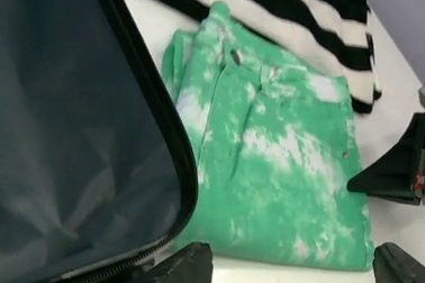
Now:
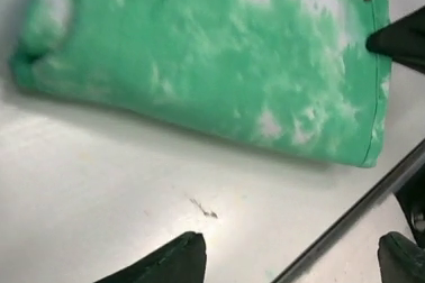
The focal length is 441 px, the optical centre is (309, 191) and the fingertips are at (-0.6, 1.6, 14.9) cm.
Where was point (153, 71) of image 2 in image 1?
[231, 224]
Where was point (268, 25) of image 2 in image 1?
[290, 182]
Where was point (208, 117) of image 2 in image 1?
[263, 248]
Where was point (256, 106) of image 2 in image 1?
[292, 236]
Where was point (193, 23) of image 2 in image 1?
[251, 188]
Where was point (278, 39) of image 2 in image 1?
[298, 191]
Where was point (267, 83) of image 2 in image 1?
[296, 220]
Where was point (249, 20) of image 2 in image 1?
[280, 181]
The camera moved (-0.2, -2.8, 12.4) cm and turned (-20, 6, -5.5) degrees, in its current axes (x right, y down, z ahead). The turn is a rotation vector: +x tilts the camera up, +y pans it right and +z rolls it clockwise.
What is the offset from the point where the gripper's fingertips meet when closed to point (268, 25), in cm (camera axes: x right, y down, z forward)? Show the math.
Same point in image 1: (290, 182)
Lens distortion: too large to triangulate
Depth by eye ≈ 30.9 cm
Right of the camera = (x - centre x) × depth / focal length = (268 - 309) × 30.9 / 441 = -2.9 cm
Down from the camera = (y - centre y) × depth / focal length = (25 - 191) × 30.9 / 441 = -11.6 cm
From the fingertips = (right, down, depth) - fingertips = (-2.9, -11.6, 30.9) - (-0.6, 1.6, 14.9) = (-2.3, -13.2, 16.0) cm
Would closing now pinch that exact spot? no
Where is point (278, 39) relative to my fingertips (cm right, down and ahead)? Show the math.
Same point in image 1: (298, 191)
Lens distortion: too large to triangulate
Depth by eye ≈ 31.2 cm
Right of the camera = (x - centre x) × depth / focal length = (278 - 309) × 31.2 / 441 = -2.2 cm
Down from the camera = (y - centre y) × depth / focal length = (39 - 191) × 31.2 / 441 = -10.8 cm
From the fingertips = (right, down, depth) - fingertips = (-2.2, -10.8, 31.2) - (-0.6, 1.6, 14.9) = (-1.6, -12.4, 16.3) cm
Would closing now pinch that exact spot? no
